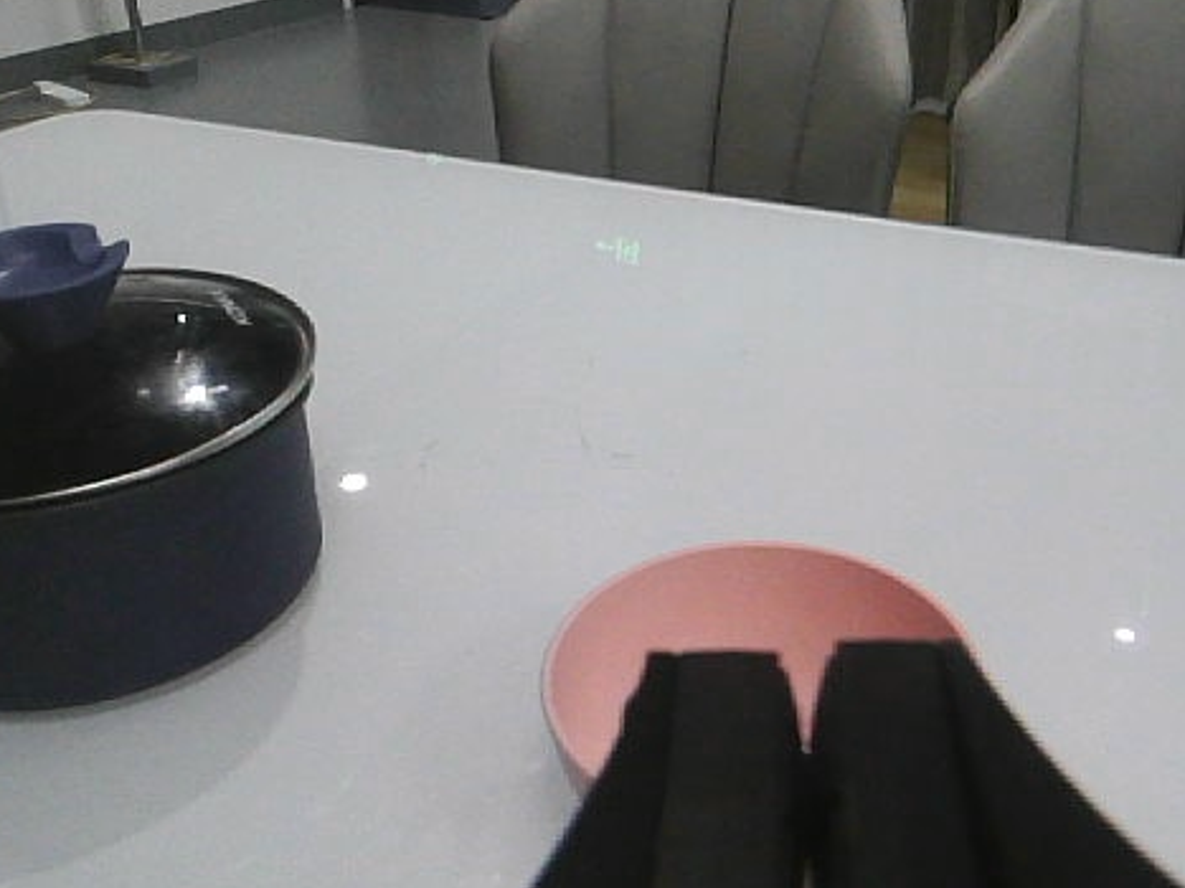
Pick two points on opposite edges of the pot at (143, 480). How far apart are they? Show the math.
Physical size ≈ 16.6 cm
Edge pixels: (147, 270), (147, 686)
Size in the image = 686 − 270 = 416 px
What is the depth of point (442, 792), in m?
0.406
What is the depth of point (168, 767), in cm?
41.0
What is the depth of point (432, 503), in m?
0.556
